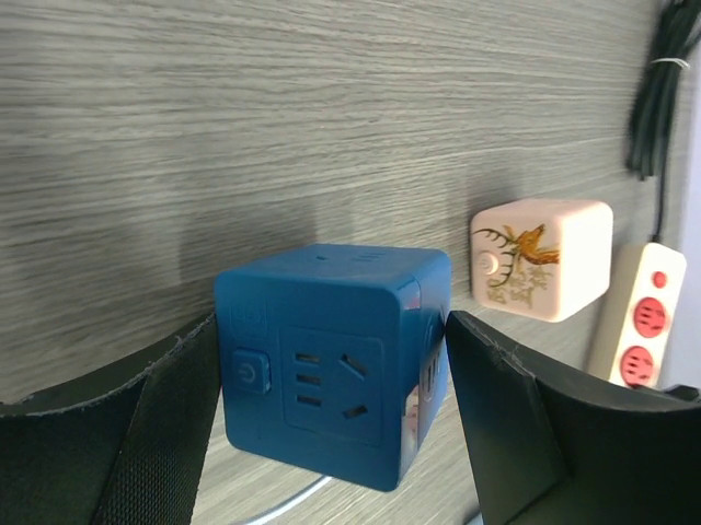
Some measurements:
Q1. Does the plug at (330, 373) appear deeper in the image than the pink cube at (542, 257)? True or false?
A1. False

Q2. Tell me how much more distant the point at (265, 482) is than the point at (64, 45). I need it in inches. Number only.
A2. 2.5

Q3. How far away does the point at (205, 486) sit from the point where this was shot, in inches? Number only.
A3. 6.5

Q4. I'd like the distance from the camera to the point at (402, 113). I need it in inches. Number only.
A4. 8.0

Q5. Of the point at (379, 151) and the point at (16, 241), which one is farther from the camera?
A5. point at (379, 151)

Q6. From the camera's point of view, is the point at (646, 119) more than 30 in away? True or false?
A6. False

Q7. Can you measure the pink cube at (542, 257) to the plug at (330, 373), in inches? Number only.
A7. 5.8

